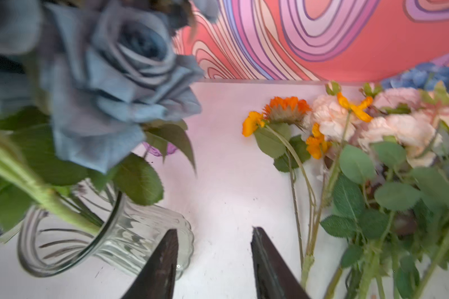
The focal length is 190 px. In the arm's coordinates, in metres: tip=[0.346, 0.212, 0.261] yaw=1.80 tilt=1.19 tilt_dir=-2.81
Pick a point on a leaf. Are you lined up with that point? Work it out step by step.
Leaf: pixel (137, 181)
Going straight down, the gripper lands at: (254, 281)
Gap right in the image ~ -0.058 m
Gap up in the image ~ 0.040 m
Image right, in the arm's axes = (cos(yaw), sin(yaw)) = (cos(1.80), sin(1.80)) = (-0.227, 0.974)
Image up, in the arm's axes = (-sin(yaw), cos(yaw)) = (-0.974, -0.227)
Move = gap right * image right + gap up * image up = -0.058 * (-0.227, 0.974) + 0.040 * (-0.974, -0.227) = (-0.026, -0.066) m
Target = tip + move = (0.346, 0.212) + (-0.026, -0.066) = (0.320, 0.146) m
Distance to move = sqrt((-0.026)**2 + (-0.066)**2) = 0.071 m
Lined up (within 0.02 m)? 0.071 >= 0.02, so no
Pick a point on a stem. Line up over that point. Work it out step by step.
Stem: pixel (420, 290)
Going straight down, the gripper lands at: (254, 281)
Gap right in the image ~ 0.165 m
Gap up in the image ~ -0.016 m
Image right, in the arm's axes = (cos(yaw), sin(yaw)) = (cos(1.80), sin(1.80)) = (-0.227, 0.974)
Image up, in the arm's axes = (-sin(yaw), cos(yaw)) = (-0.974, -0.227)
Move = gap right * image right + gap up * image up = 0.165 * (-0.227, 0.974) + (-0.016) * (-0.974, -0.227) = (-0.022, 0.164) m
Target = tip + move = (0.346, 0.212) + (-0.022, 0.164) = (0.324, 0.376) m
Distance to move = sqrt((-0.022)**2 + 0.164**2) = 0.165 m
Lined up before the move (within 0.02 m)? 0.165 >= 0.02, so no
